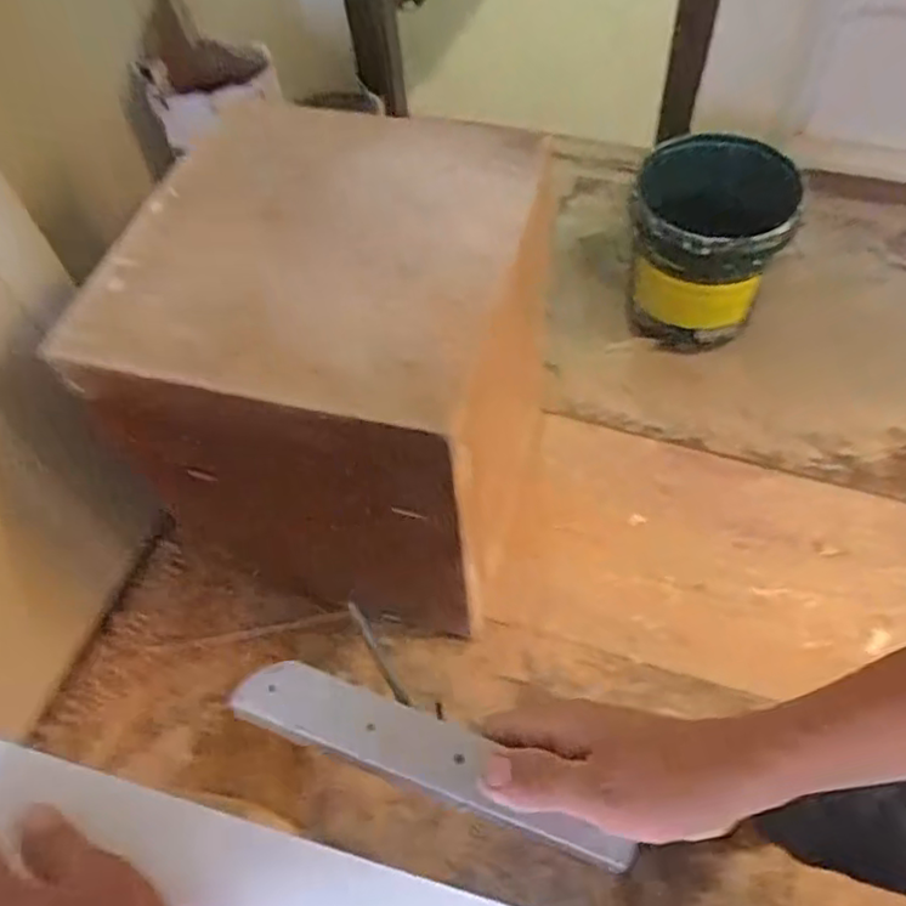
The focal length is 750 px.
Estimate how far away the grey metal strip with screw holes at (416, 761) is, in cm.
37.9
